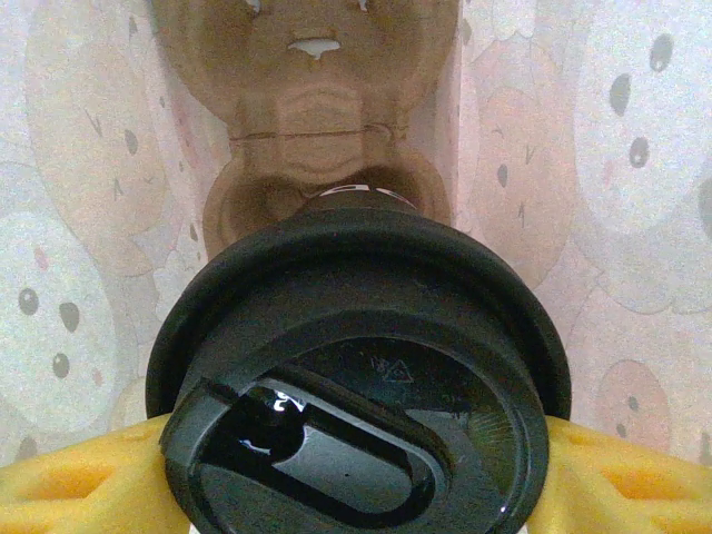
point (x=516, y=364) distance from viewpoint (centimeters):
7.3
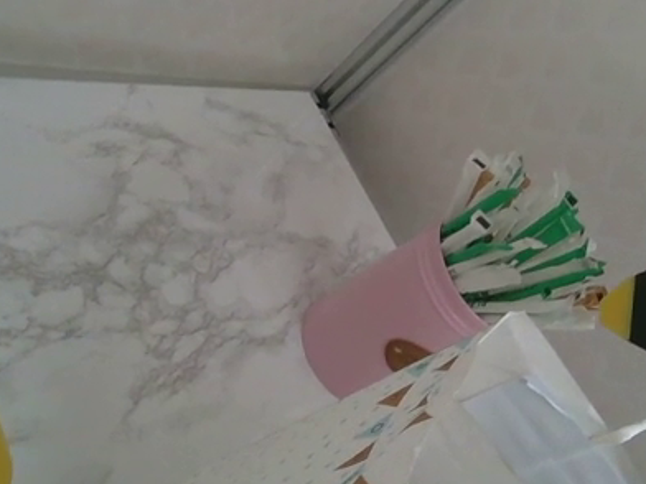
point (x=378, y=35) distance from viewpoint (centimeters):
75.6
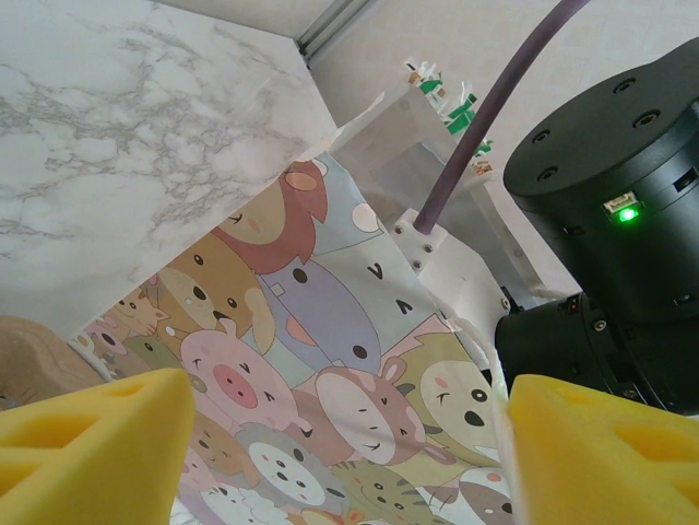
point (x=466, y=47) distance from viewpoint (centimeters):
62.8
